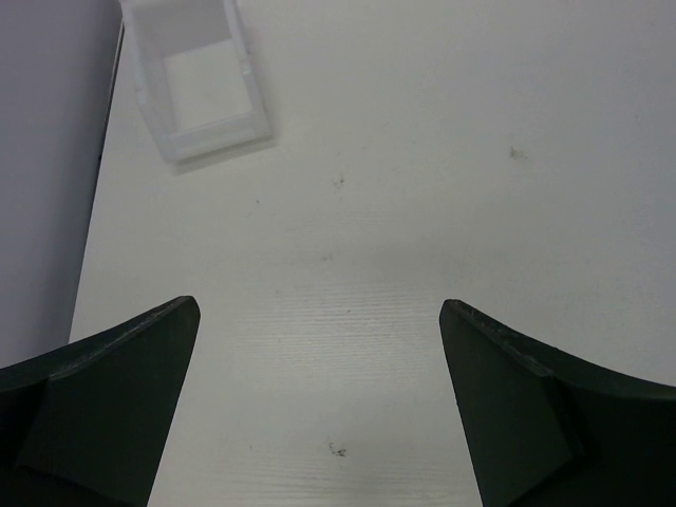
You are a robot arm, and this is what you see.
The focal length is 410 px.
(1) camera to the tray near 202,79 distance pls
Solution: 51.0 cm
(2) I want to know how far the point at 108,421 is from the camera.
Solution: 9.2 cm
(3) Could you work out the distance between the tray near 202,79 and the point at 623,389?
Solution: 54.9 cm
